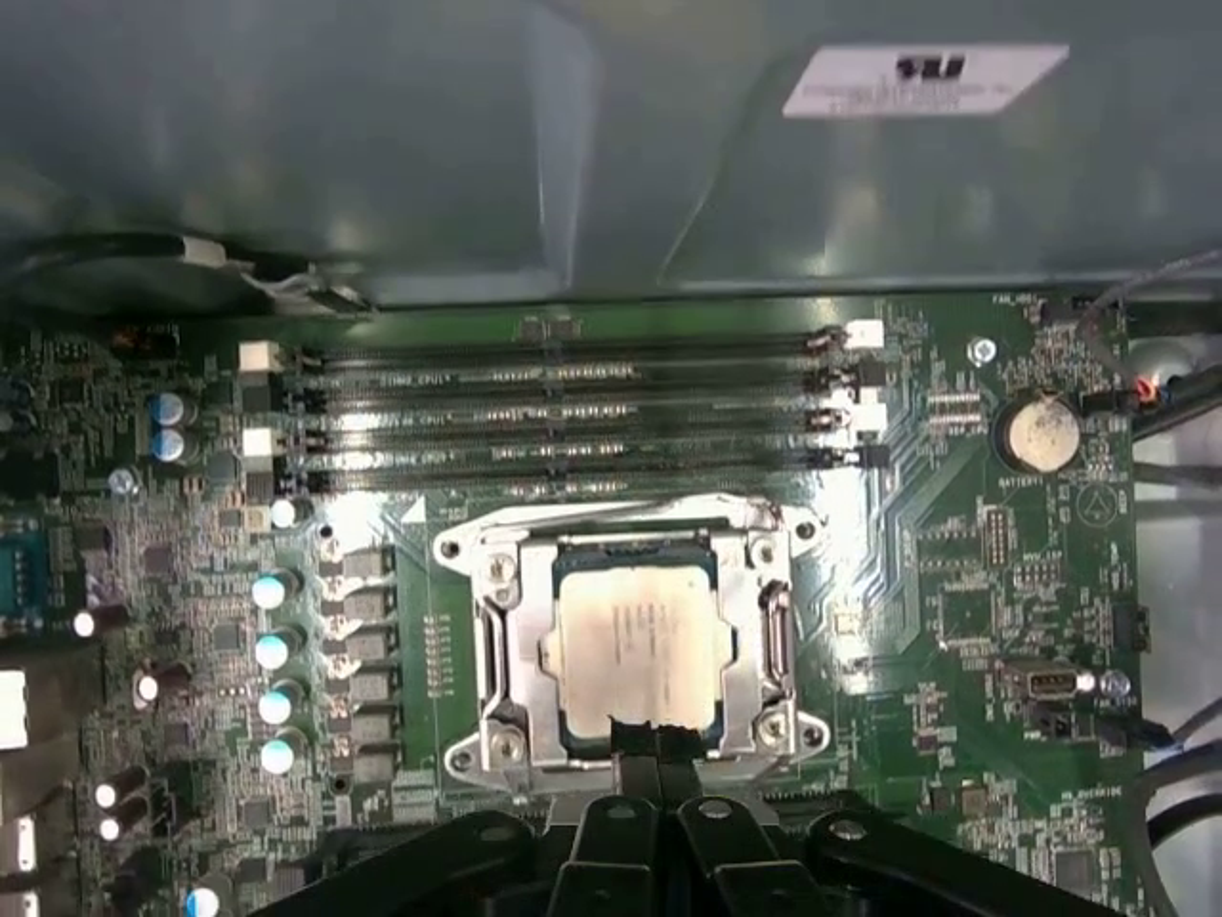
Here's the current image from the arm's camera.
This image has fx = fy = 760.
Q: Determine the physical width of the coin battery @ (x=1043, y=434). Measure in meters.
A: 0.023
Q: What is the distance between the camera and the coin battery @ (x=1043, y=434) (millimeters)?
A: 204
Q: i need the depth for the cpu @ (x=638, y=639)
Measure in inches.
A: 7.7
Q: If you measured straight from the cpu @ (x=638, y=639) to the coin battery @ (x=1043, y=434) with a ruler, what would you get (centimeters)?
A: 12.3
